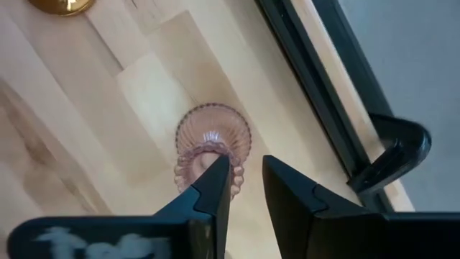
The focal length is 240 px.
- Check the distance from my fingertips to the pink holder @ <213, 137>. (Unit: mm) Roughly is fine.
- 104 millimeters
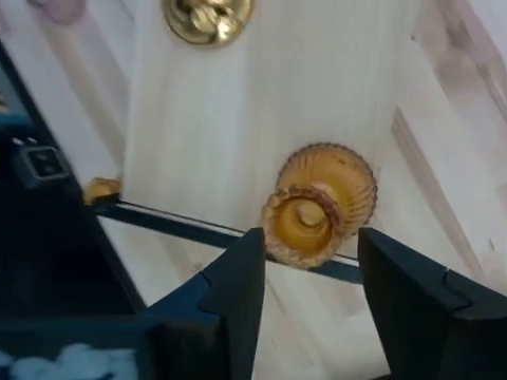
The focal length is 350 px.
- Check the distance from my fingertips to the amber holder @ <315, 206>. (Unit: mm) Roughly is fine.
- 49 millimeters
